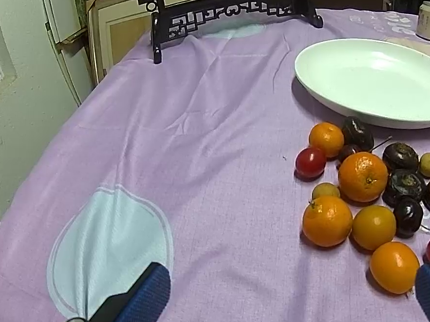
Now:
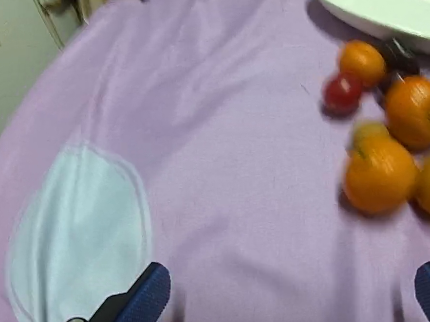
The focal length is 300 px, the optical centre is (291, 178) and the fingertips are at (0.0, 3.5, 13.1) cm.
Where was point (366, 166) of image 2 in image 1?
[315, 215]
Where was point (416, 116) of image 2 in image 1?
[358, 180]
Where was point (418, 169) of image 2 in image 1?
[352, 217]
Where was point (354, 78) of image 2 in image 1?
[319, 151]
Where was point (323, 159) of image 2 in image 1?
[294, 208]
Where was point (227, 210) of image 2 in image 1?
[226, 240]
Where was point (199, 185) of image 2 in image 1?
[207, 223]
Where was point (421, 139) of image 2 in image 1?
[363, 196]
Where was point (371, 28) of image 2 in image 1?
[339, 108]
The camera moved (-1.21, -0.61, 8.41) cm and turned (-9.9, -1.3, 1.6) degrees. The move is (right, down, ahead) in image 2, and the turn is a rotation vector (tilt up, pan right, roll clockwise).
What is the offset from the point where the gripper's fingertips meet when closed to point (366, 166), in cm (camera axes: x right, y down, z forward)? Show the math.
Match in image 1: (315, 215)
Lens distortion: small
With the camera's turn undone = (315, 215) rotated by (9.9, 1.3, -1.6) degrees = (322, 162)
Shift in x = 322 - 366 = -44 px
Pixels from centre = 322 - 291 = 31 px
Depth = (focal length * move right - pixels from centre * move ahead) / shift = (300 * (-1.21) - 31 * 8.41) / (-44) = (-363 - 260.71) / (-44) = -623.71 / (-44) = 14.2 cm
Right of the camera = (x - centre x) * depth / focal length = (366 - 291) * 14.2 / 300 = 3.5 cm
Down from the camera = (y - centre y) * depth / focal length = (166 - 178) * 14.2 / 300 = -0.6 cm
From the fingertips = (right, down, depth) - fingertips = (3.5, -0.6, 14.2) - (0.0, 3.5, 13.1) = (3.5, -4.1, 1.1) cm
Would closing now pinch that exact spot? no
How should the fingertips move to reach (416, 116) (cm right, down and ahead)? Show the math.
Match in image 1: (358, 180)
Lens distortion: too large to triangulate
Depth ~ 16.6 cm
Right of the camera ~ 7.5 cm
Down from the camera ~ -3.7 cm
From the fingertips = (right, down, depth) - fingertips = (7.5, -3.7, 16.6) - (0.0, 3.5, 13.1) = (7.5, -7.2, 3.5) cm
Would closing now pinch that exact spot? no
